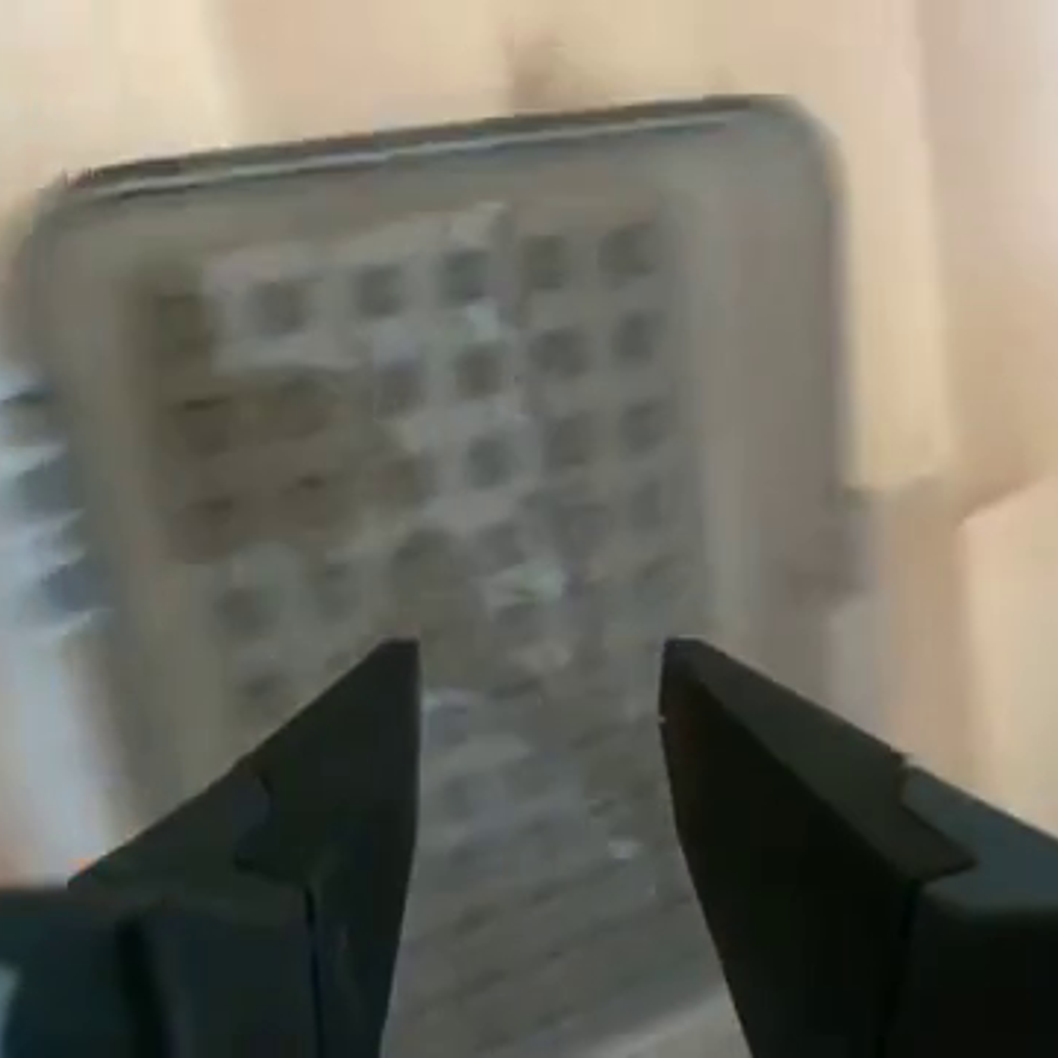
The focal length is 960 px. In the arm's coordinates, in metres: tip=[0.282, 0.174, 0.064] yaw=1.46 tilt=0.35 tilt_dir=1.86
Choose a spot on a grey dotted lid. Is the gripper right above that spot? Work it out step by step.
Grey dotted lid: at (442, 412)
Going straight down, the gripper lands at: (379, 539)
Error right in the image ~ 0.013 m
Error up in the image ~ 0.024 m
Image right, in the arm's axes = (cos(yaw), sin(yaw)) = (cos(1.46), sin(1.46)) = (0.111, 0.994)
Image up, in the arm's axes = (-sin(yaw), cos(yaw)) = (-0.994, 0.111)
Move = error right * image right + error up * image up = 0.013 * (0.111, 0.994) + 0.024 * (-0.994, 0.111) = (-0.022, 0.016) m
Goal = tip + move = (0.282, 0.174) + (-0.022, 0.016) = (0.260, 0.190) m
Length of the move = sqrt((-0.022)**2 + 0.016**2) = 0.027 m
Lined up (within 0.02 m)? 0.027 >= 0.02, so no
